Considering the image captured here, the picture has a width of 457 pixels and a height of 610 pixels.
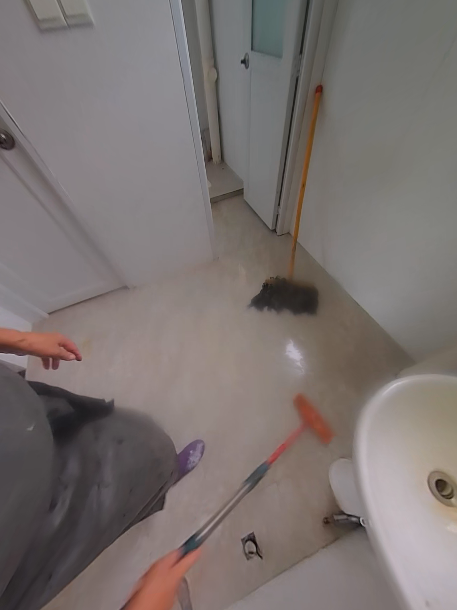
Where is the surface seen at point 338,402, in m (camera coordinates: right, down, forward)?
(0.564, 0.498, 1.077)

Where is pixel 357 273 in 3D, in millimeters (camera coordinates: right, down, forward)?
(1043, -258, 1692)

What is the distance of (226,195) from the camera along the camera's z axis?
2.350 metres

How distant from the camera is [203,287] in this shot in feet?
5.295

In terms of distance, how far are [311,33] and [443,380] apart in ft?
5.204

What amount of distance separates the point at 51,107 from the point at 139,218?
58.0 cm

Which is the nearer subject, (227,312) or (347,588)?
(347,588)

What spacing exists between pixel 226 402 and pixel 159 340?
596 mm

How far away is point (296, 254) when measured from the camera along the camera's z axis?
1.616 meters

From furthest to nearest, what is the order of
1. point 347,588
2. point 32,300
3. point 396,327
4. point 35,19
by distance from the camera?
point 396,327
point 32,300
point 347,588
point 35,19

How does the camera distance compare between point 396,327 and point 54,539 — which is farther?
point 396,327

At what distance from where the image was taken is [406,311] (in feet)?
5.267

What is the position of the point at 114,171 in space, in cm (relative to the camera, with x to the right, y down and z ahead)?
(-55.1, -64.2, 101.0)

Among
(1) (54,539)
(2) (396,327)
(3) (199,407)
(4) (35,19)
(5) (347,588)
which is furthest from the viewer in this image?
(2) (396,327)

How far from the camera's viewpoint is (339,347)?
128.7 cm

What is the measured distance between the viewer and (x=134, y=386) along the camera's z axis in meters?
1.263

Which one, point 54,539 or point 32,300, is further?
point 32,300

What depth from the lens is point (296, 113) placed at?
1346 mm

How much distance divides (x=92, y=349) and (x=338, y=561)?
5.093ft

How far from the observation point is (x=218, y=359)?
1.388m

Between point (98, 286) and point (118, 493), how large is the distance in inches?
55.52

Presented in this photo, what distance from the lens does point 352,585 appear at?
71.9 centimetres

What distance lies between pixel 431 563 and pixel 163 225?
161.3 cm
